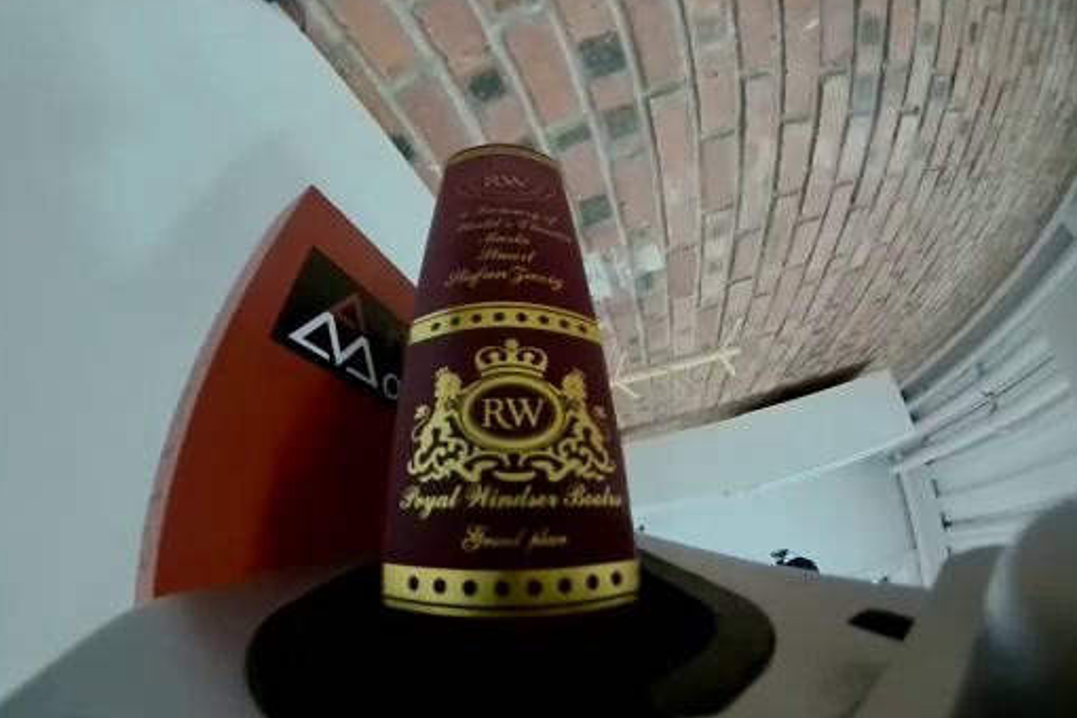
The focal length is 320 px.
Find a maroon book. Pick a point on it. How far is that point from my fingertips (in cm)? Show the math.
Where the fingertips would meet: at (533, 530), depth ≈ 11.0 cm
Maroon book: at (507, 486), depth ≈ 8.7 cm
Forward = object depth - fingertip depth = 8.7 - 11.0 = -2.3 cm
Right of the fingertips ≈ -0.9 cm
Down from the fingertips ≈ -2.5 cm
Straight-line distance = √(forward² + right² + down²) = √((-2.3)² + (-0.9)² + (-2.5)²) = 3.5 cm
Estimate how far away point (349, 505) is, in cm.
11.2
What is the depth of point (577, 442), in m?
0.095
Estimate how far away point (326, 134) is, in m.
0.192
